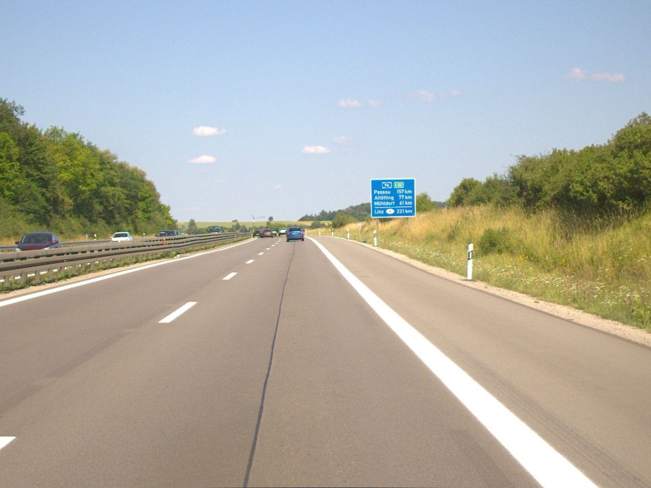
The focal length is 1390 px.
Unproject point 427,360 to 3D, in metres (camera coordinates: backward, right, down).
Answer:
(-15.81, 1.16, 1.31)

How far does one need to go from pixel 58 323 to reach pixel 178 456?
12.5 meters

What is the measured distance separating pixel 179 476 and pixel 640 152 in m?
38.5

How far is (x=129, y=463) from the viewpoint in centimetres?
882

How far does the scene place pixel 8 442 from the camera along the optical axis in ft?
31.7

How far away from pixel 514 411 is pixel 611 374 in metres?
3.18

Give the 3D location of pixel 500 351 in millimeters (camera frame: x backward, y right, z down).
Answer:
(-16928, 2123, 1294)

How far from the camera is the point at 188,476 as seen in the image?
8.43m

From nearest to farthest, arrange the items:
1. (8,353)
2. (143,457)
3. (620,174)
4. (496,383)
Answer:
(143,457), (496,383), (8,353), (620,174)

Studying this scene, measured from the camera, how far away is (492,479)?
8.33m

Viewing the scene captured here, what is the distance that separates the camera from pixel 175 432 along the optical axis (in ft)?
33.1

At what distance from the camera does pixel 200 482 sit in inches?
325

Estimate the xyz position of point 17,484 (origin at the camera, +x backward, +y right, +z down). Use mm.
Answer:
(-8175, -1810, 1401)

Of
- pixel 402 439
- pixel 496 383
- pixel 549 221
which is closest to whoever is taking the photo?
pixel 402 439

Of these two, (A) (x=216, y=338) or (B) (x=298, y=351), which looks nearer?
(B) (x=298, y=351)

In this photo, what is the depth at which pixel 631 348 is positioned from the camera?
17541mm

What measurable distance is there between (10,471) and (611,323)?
15.8m

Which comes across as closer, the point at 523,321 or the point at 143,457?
the point at 143,457

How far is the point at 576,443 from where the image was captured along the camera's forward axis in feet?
32.1

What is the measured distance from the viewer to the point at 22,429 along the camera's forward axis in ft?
33.1

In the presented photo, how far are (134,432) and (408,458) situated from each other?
218cm

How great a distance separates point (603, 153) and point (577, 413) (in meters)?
38.6
